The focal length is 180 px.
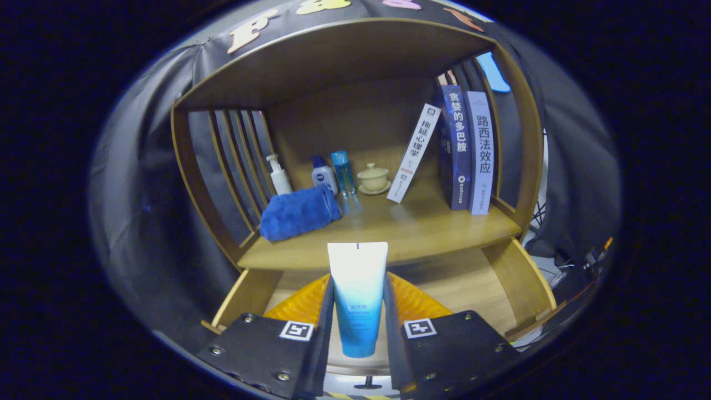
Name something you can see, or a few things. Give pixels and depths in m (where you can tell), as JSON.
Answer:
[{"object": "clear blue tall bottle", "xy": [344, 174]}, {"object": "leaning white book", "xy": [414, 153], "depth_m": 0.336}, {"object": "white pump bottle", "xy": [279, 174], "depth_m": 0.458}, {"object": "saucer", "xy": [367, 192], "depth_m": 0.469}, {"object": "white-to-blue gradient plastic squeeze tube", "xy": [357, 295], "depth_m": 0.118}, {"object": "open light-wood drawer", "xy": [471, 283], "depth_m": 0.259}]

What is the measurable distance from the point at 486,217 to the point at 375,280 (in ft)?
0.911

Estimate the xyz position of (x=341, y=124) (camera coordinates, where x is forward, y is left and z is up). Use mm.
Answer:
(465, 52, 271)

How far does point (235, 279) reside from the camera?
59.6 centimetres

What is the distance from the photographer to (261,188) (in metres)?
0.417

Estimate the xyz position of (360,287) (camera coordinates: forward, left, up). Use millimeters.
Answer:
(119, 0, -66)

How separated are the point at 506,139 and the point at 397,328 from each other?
2.349 ft

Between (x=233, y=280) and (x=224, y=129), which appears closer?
(x=224, y=129)

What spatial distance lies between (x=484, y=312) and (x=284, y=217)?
1.369 feet

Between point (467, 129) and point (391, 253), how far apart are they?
0.868 ft

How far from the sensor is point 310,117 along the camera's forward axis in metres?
0.454

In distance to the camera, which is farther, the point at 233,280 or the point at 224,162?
the point at 233,280

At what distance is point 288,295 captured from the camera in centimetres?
31.9

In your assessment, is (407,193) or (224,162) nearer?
(224,162)

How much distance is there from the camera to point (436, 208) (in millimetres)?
355

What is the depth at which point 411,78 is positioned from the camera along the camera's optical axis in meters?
0.377

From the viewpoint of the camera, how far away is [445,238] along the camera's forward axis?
0.267 metres

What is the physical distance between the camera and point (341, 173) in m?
0.461
